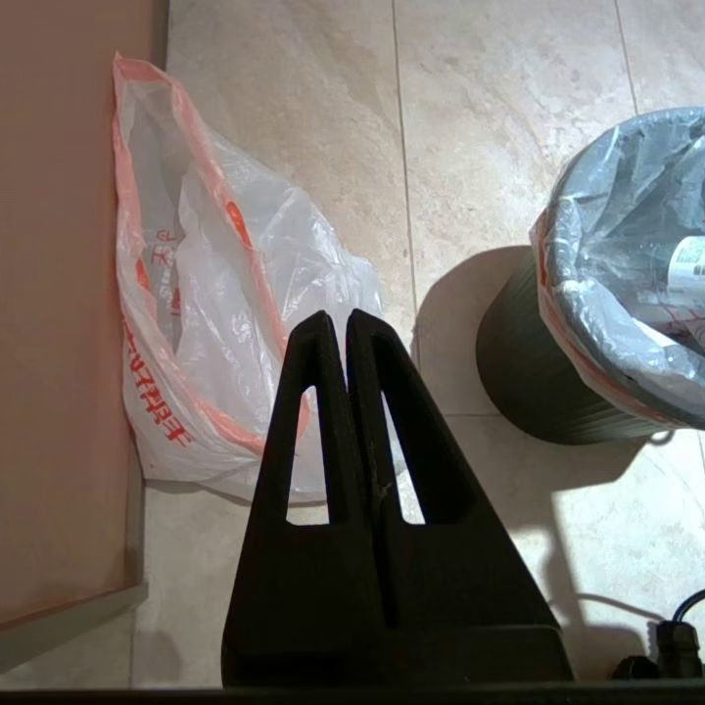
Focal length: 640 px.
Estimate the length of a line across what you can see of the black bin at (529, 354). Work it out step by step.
True size ≈ 17.7 cm
Endpoints: (491, 303), (595, 443)
Size in the image = √((595 - 491)² + (443 - 303)²) = 174 px
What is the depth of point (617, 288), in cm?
57.1
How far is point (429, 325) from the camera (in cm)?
74.8
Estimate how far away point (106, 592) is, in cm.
50.5
